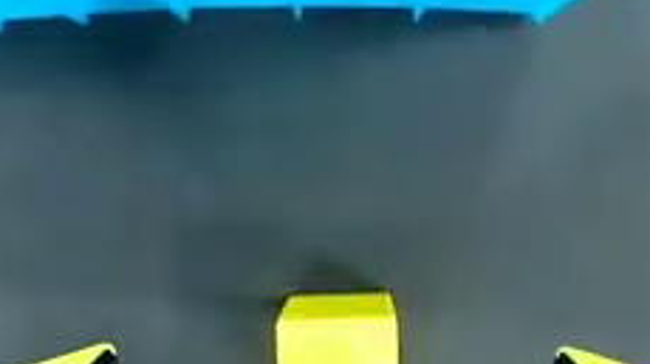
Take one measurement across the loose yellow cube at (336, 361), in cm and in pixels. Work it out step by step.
Physical size ≈ 3.1 cm
Endpoints: (275, 361), (399, 361)
Size in pixels = 399 − 275 = 124 px
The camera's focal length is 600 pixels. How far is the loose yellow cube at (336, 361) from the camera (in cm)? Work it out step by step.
Distance from the camera = focal length × physical size ÷ size in pixels = 600 × 3.1 ÷ 124 = 15.0 cm
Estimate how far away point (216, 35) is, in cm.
17.9
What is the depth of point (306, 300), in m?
0.163
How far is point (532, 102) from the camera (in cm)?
17.4
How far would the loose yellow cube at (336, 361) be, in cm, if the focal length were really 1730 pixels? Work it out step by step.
Distance from the camera = focal length × physical size ÷ size in pixels = 1730 × 3.1 ÷ 124 = 43.2 cm
